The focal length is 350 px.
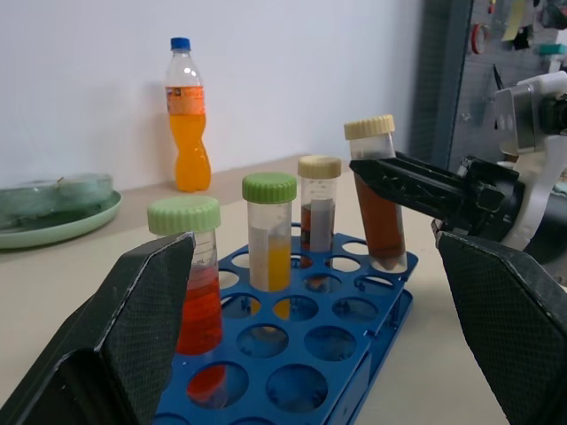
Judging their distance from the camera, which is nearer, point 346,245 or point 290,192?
point 290,192

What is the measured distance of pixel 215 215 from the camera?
0.163 metres

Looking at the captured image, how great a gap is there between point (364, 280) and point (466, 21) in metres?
1.117

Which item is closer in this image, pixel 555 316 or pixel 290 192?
pixel 555 316

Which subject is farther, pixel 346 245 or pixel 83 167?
pixel 83 167

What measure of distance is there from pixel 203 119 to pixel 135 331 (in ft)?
1.863

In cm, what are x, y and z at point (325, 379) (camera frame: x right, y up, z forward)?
(2.0, -7.7, 16.0)

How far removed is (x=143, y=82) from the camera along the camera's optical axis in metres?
0.600

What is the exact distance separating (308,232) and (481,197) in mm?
129

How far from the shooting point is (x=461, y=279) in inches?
3.46

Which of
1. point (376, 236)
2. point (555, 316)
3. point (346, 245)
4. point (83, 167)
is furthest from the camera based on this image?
point (83, 167)

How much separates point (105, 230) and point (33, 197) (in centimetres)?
8.9

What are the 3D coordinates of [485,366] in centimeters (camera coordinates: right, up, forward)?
(4.6, -3.5, 7.8)

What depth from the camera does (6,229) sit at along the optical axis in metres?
0.421

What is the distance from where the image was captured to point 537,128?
19.1cm

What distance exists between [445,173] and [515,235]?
5.5 centimetres

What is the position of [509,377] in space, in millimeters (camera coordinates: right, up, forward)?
(46, -34, 70)

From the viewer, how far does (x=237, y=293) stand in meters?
0.230

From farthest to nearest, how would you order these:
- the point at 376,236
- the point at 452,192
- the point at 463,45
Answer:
the point at 463,45 > the point at 376,236 > the point at 452,192

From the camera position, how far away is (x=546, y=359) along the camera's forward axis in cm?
6.0

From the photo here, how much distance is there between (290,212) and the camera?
8.46 inches

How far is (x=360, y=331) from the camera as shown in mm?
192

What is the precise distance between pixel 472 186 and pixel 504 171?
0.87 inches
